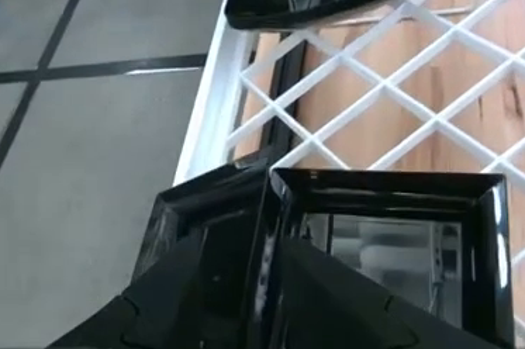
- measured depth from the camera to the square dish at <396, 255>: 12.4 centimetres
